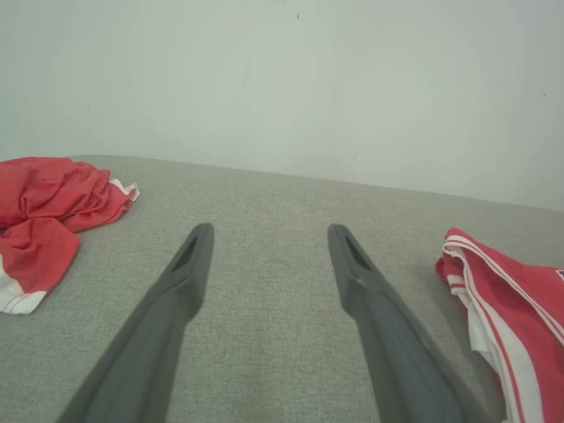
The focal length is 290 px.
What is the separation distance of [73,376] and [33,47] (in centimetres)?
64.7

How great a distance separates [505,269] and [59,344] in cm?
35.3

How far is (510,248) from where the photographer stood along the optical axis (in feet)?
1.198

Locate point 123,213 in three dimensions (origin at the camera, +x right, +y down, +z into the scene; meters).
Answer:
(-0.175, 0.002, 0.298)

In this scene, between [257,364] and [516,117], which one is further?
[516,117]

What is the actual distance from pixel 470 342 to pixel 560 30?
72.7cm

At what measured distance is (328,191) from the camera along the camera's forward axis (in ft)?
1.422

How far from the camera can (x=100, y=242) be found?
25.4 centimetres

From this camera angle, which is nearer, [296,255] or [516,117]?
[296,255]

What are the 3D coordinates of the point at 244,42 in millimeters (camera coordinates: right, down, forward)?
(-72, -324, 541)

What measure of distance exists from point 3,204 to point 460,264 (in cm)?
40.9

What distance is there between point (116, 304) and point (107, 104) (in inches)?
20.64

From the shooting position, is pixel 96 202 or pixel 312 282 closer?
pixel 312 282

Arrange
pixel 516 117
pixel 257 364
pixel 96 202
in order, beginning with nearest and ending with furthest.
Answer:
pixel 257 364
pixel 96 202
pixel 516 117

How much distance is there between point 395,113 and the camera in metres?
0.637

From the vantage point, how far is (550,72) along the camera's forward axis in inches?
24.64

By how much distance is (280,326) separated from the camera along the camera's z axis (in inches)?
8.33

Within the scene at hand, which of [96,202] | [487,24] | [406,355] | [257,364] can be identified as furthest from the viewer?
[487,24]

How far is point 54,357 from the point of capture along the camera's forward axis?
166 millimetres

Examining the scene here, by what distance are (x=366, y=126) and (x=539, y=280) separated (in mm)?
453

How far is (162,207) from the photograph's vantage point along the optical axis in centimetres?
31.9

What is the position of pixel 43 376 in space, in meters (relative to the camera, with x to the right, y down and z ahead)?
(-0.149, 0.103, 0.156)

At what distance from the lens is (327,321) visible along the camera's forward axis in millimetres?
223
